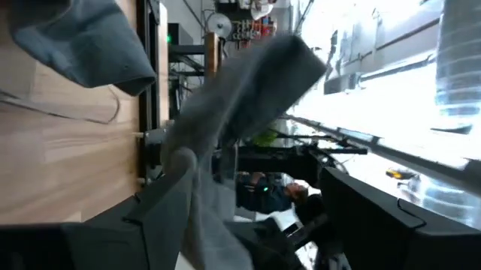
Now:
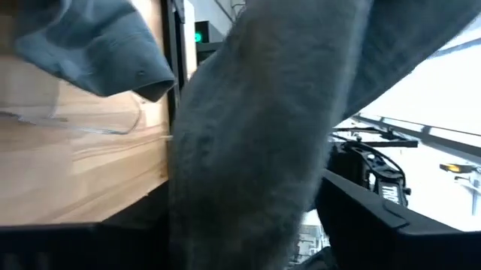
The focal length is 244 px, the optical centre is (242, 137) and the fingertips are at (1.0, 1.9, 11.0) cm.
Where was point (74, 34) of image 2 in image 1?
[61, 27]
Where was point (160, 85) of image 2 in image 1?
[142, 81]
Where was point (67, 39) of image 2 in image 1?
[54, 31]
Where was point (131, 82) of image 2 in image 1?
[115, 76]
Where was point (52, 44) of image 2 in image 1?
[43, 36]
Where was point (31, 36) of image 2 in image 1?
[29, 27]
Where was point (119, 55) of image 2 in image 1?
[105, 50]
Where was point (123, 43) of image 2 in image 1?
[109, 39]
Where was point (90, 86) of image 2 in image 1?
[77, 77]
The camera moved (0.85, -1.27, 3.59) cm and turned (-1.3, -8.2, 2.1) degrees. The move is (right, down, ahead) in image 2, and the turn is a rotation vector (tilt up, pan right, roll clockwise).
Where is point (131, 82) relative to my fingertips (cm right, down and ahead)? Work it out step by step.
In image 1: (115, 76)
Lens distortion: small
Without the rotation = (115, 76) rotated by (1.3, 8.2, -2.1) degrees = (154, 78)
Parallax in x = 154 - 131 = 23 px
Pixels from centre = 154 - 242 = -88 px
Depth = (focal length * move right - pixels from centre * move ahead) / parallax = (244 * 0.85 - (-88) * 3.59) / 23 = (207.4 - (-315.92)) / 23 = 523.32 / 23 = 22.8 cm
Right of the camera = (x - centre x) * depth / focal length = (131 - 242) * 22.8 / 244 = -10.4 cm
Down from the camera = (y - centre y) * depth / focal length = (82 - 137) * 22.8 / 244 = -5.1 cm
From the fingertips = (right, down, depth) - fingertips = (-10.4, -5.1, 22.8) - (1.0, 1.9, 11.0) = (-11.4, -7.0, 11.8) cm
Is that point where the fingertips would close? no
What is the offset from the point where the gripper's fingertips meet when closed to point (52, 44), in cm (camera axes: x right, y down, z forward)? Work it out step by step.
In image 1: (43, 36)
Lens distortion: small
Without the rotation = (43, 36) rotated by (1.3, 8.2, -2.1) degrees = (91, 46)
Parallax in x = 91 - 52 = 39 px
Pixels from centre = 91 - 242 = -151 px
Depth = (focal length * move right - pixels from centre * move ahead) / parallax = (244 * 0.85 - (-151) * 3.59) / 39 = (207.4 - (-542.09)) / 39 = 749.49 / 39 = 19.2 cm
Right of the camera ≈ -15.1 cm
Down from the camera ≈ -7.4 cm
From the fingertips = (right, down, depth) - fingertips = (-15.1, -7.4, 19.2) - (1.0, 1.9, 11.0) = (-16.1, -9.3, 8.2) cm
Is that point where the fingertips would close? no
